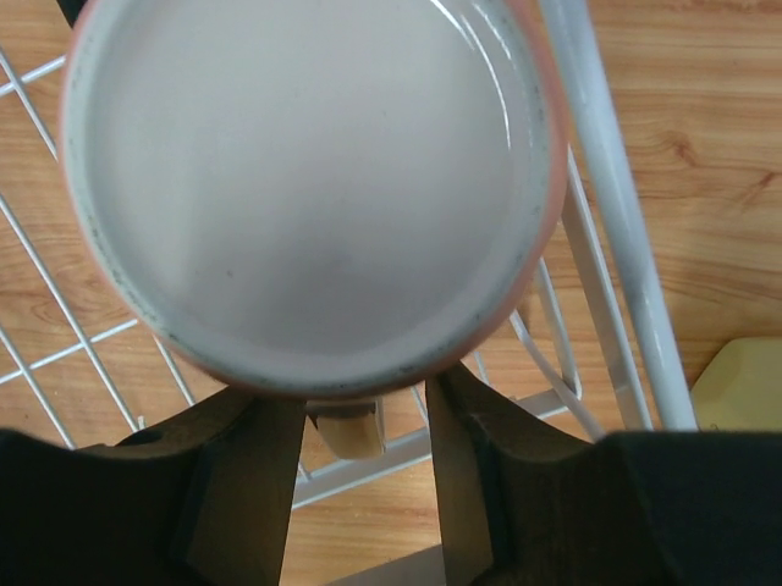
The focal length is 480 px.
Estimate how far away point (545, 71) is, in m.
0.068
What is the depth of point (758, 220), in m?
0.204
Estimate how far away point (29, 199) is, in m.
0.203
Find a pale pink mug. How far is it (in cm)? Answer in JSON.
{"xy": [306, 183], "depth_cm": 7.2}
